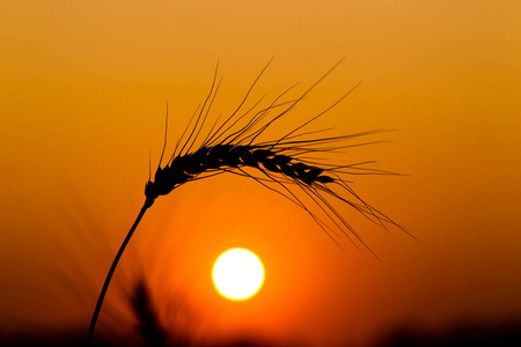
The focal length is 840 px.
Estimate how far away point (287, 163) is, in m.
0.39
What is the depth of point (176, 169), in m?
0.40
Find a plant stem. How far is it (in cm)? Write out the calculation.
Pixel: (114, 268)
Endpoints: (87, 345), (147, 199)
Size in pixels = √((147 − 87)² + (345 − 199)²) = 158 px
Actual size ≈ 7.5 cm
Distance = focal length × actual size ÷ size in pixels = 840 × 7.5 ÷ 158 = 39.9 cm
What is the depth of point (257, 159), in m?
0.39
